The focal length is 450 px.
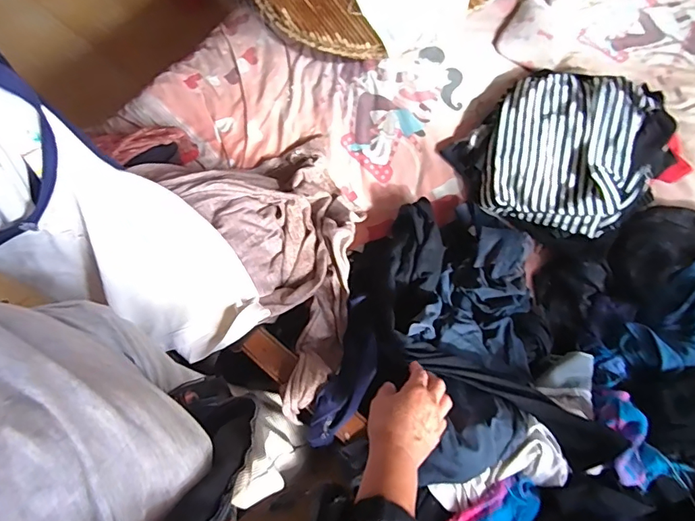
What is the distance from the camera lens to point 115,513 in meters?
0.220

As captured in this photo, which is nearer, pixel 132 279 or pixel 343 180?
pixel 132 279

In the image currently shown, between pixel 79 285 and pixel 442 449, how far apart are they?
47.8cm

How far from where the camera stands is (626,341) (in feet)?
2.355

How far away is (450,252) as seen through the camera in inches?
32.00

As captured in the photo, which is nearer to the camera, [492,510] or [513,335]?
[492,510]

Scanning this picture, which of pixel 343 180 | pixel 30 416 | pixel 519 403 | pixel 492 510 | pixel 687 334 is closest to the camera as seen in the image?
pixel 30 416

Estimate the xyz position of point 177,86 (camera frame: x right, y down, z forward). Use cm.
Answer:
(-36.5, -37.3, 96.9)

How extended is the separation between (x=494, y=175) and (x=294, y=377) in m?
0.499

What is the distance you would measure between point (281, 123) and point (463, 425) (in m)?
0.658

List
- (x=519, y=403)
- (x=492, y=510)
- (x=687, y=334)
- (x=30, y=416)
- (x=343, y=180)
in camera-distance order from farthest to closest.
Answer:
1. (x=343, y=180)
2. (x=687, y=334)
3. (x=519, y=403)
4. (x=492, y=510)
5. (x=30, y=416)

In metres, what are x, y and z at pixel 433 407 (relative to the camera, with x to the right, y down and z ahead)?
(0.100, 0.171, 0.525)

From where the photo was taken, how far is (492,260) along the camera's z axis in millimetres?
717

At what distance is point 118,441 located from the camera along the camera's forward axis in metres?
0.246

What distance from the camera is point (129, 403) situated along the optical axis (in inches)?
10.64

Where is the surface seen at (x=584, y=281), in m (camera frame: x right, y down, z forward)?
(0.401, 0.035, 0.768)

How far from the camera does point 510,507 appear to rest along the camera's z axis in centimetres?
55.6

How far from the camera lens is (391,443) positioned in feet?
1.515

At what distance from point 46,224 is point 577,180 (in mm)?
769

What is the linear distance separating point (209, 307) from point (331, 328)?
20.0cm

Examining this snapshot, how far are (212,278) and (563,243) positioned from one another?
0.590 metres

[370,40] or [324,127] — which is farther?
[324,127]

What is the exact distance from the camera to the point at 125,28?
5.249 ft
